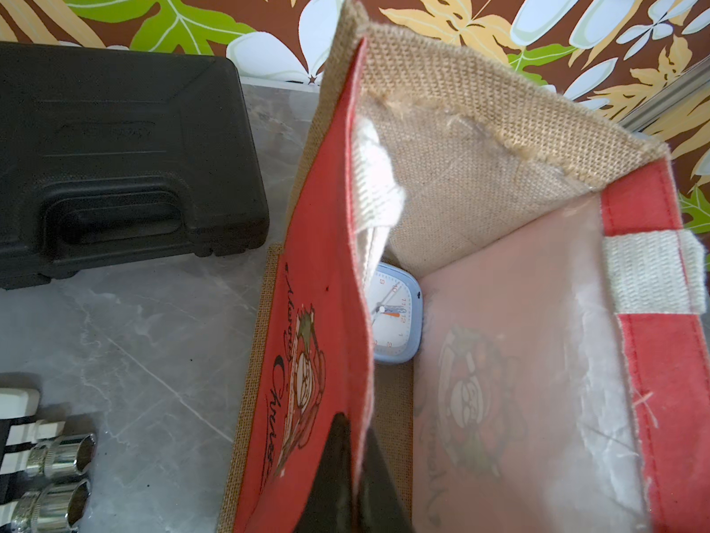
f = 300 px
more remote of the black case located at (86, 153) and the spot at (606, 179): The black case located at (86, 153)
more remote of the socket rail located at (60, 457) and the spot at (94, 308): The spot at (94, 308)
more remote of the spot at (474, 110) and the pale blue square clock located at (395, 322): The pale blue square clock located at (395, 322)
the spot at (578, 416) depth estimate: 6.4in
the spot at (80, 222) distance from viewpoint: 9.5in
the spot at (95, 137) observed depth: 9.3in
